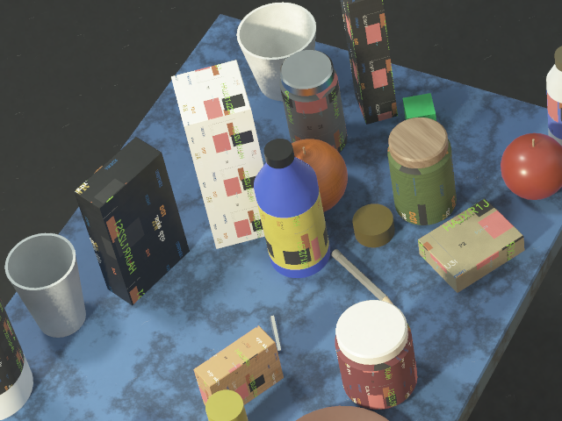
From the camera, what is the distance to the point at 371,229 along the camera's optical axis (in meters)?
2.007

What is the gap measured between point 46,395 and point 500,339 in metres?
0.477

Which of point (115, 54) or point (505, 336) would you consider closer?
point (505, 336)

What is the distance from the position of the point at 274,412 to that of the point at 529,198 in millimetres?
368

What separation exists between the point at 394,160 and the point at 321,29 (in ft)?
3.858

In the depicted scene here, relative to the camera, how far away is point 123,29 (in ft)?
10.420

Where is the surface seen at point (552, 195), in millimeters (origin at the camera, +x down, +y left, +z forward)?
(-17, -297, 2030)

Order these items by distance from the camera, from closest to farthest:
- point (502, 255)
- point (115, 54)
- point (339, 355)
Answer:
point (339, 355), point (502, 255), point (115, 54)

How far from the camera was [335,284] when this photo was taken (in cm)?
199.3

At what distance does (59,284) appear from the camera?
6.299 feet

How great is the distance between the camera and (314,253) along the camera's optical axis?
198.3 centimetres

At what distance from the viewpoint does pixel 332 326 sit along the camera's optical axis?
6.425 ft

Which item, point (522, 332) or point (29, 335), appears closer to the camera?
point (29, 335)

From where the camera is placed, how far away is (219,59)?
2233mm

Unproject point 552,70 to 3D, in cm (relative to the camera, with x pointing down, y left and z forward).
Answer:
(-15.1, -29.3, 200.6)

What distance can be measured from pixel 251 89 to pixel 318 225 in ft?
0.960

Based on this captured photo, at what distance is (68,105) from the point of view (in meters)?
3.078
